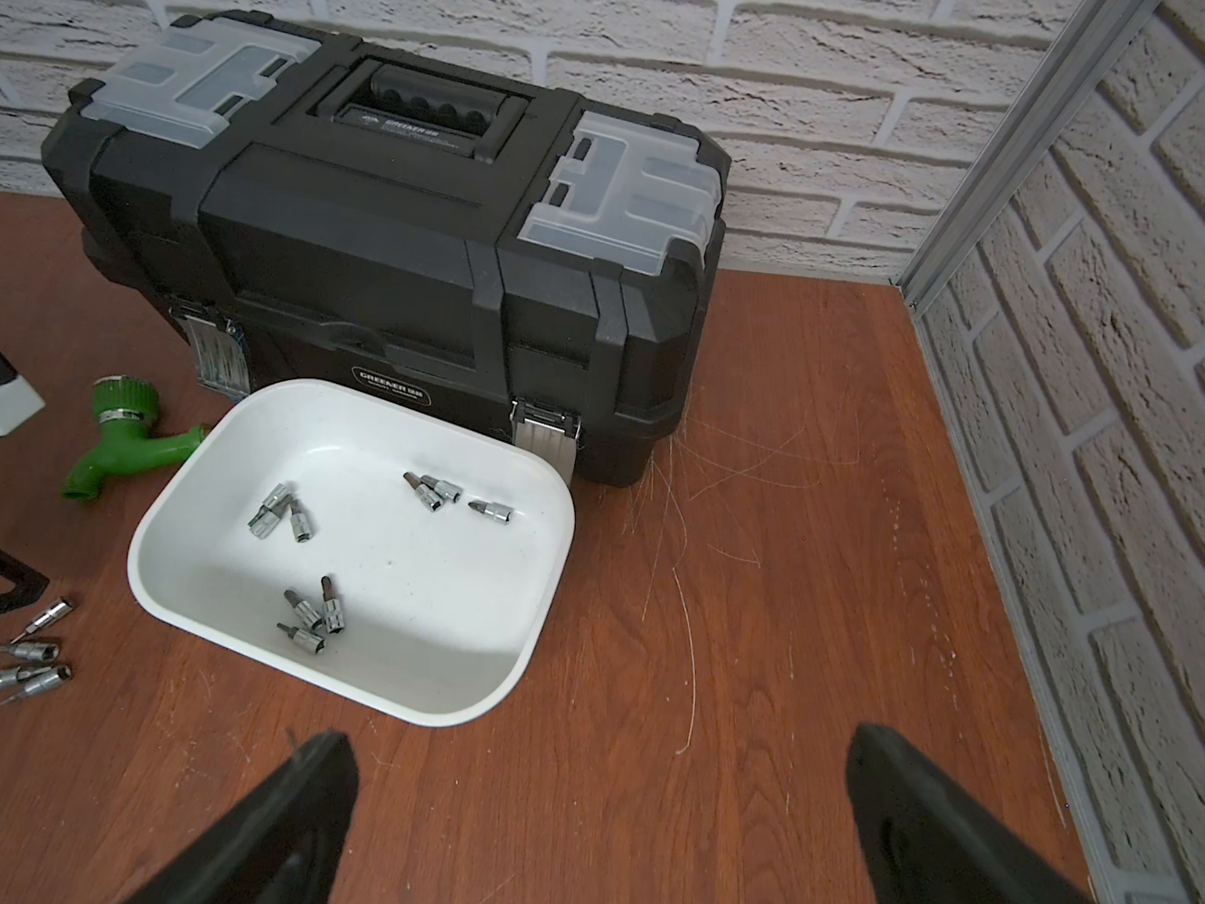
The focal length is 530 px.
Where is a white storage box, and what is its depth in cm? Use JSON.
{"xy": [445, 582], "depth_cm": 36.7}
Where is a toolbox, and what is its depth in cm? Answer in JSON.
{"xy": [403, 226], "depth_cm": 28.8}
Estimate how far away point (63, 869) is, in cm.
28.3
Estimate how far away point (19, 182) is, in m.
0.541
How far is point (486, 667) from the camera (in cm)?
34.1
